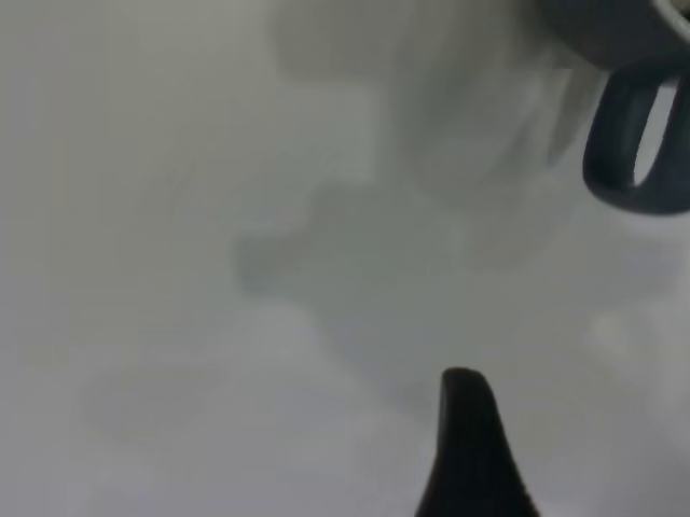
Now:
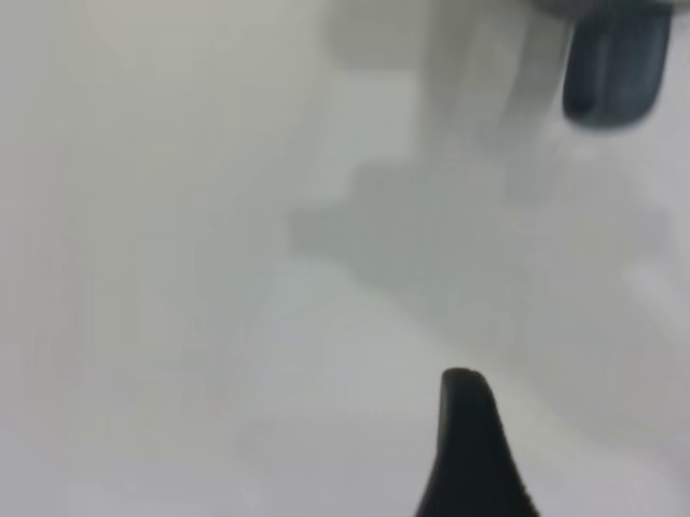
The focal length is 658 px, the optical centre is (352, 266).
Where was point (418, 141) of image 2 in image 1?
out of view
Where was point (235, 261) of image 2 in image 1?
out of view
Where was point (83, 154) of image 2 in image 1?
out of view
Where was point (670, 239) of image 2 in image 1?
out of view
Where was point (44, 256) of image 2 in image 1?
out of view
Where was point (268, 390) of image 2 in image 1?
[239, 64]
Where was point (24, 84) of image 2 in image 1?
out of view
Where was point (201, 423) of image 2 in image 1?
[129, 95]
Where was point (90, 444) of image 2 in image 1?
out of view
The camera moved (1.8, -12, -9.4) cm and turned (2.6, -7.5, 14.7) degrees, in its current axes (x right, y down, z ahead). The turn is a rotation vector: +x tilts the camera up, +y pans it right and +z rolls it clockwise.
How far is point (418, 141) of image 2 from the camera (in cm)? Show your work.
In image 1: out of view, so can't triangulate
Estimated depth ≈ 29.4 cm
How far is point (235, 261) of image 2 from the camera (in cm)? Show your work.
In image 1: out of view, so can't triangulate
Estimated depth ≈ 32.4 cm
